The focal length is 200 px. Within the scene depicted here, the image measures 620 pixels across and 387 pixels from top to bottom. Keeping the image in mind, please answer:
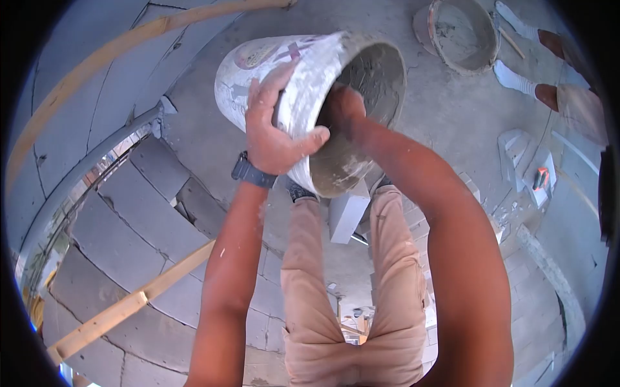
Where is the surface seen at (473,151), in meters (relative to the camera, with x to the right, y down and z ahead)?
(0.774, -0.212, 0.682)

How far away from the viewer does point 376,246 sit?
0.696 meters

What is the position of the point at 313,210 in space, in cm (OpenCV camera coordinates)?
(1.4, 5.3, 77.5)

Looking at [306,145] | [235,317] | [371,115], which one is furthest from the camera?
[371,115]

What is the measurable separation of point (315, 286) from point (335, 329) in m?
0.144

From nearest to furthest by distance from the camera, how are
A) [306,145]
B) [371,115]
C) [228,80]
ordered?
[306,145] < [228,80] < [371,115]

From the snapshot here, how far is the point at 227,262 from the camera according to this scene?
0.856 ft

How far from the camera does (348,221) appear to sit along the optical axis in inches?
27.11

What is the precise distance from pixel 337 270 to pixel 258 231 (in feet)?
3.722

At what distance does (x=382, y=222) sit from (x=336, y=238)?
18.6 cm

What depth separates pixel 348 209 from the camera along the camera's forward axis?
0.653m

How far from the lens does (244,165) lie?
264 mm

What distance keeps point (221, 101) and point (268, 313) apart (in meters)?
0.960

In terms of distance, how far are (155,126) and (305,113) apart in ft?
2.647

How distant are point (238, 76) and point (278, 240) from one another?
0.962 m

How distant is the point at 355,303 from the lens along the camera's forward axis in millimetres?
1745

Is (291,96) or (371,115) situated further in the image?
(371,115)

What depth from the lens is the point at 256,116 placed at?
231mm

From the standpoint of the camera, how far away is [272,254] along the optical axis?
1.122 metres

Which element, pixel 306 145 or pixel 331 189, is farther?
pixel 331 189

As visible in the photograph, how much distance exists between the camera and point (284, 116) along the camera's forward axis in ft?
0.785

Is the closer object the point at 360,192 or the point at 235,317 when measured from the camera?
the point at 235,317

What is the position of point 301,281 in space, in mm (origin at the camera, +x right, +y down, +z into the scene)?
(-25, 244, 536)
